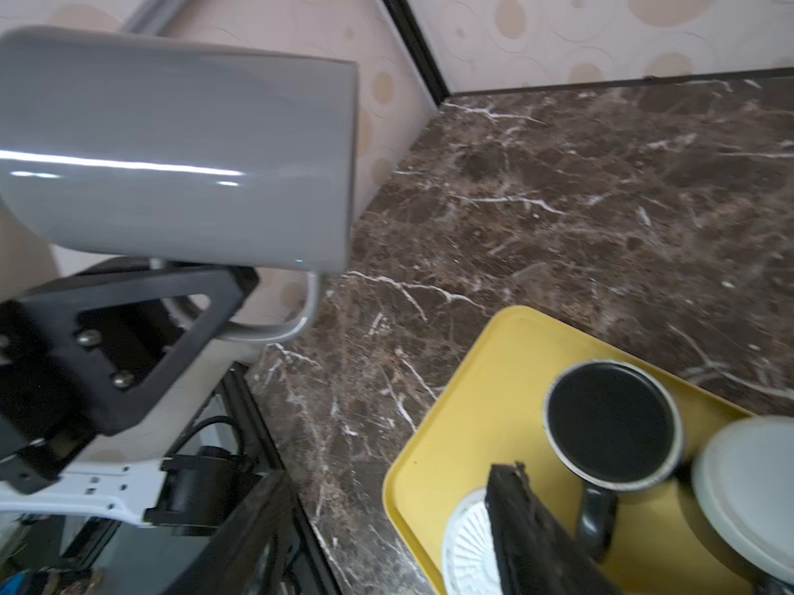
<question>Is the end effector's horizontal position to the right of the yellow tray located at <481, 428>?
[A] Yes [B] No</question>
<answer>[B]</answer>
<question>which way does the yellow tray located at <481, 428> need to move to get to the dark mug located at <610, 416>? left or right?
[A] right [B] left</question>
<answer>[A]</answer>
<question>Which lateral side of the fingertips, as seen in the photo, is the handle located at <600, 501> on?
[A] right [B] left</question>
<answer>[A]</answer>
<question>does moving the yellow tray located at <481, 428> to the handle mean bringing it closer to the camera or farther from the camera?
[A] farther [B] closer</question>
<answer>[B]</answer>
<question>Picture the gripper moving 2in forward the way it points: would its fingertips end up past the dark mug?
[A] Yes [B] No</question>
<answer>[B]</answer>
